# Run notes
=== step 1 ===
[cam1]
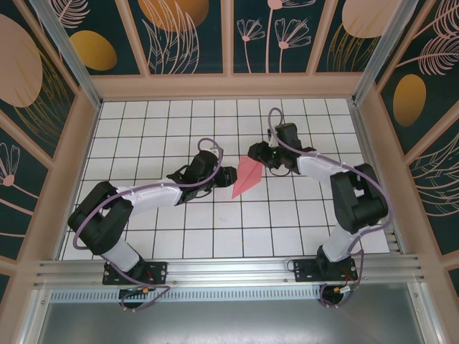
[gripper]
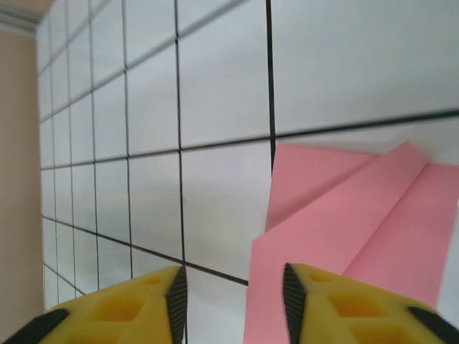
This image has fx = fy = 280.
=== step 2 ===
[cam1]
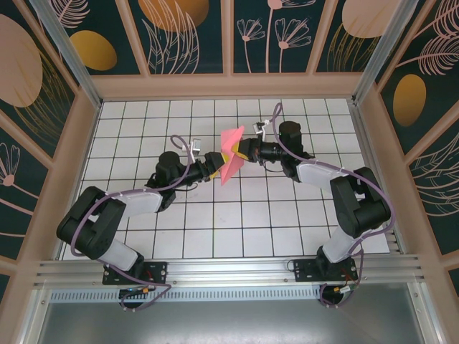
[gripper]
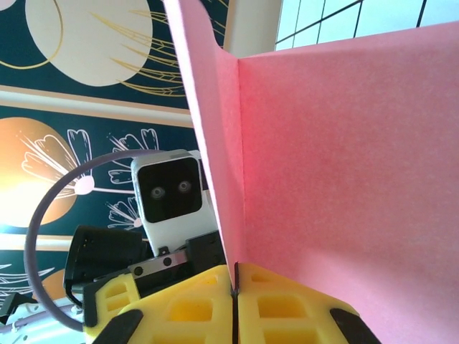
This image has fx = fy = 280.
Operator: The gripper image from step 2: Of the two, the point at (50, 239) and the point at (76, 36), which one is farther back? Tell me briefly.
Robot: The point at (50, 239) is more distant.
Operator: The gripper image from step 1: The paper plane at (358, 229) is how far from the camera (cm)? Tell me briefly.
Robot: About 14.6 centimeters.
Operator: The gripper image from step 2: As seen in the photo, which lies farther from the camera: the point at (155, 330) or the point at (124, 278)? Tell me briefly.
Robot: The point at (124, 278), by depth.
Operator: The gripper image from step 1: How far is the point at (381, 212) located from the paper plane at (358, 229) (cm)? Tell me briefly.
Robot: Estimated: 1.4 centimeters.
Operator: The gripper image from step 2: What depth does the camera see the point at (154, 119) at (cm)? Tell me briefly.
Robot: The camera is 67.3 centimeters from the point at (154, 119).
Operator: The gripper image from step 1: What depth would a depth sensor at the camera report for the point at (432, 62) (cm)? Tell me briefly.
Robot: I'd estimate 12.3 centimeters.
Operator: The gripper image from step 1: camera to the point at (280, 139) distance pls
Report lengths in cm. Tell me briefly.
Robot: 17.9 centimeters, roughly.
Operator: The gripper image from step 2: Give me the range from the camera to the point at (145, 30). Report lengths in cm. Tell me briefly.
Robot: The camera is 62.3 centimeters from the point at (145, 30).
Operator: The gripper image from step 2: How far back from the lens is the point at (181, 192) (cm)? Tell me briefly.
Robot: Looks like 19.4 centimeters.
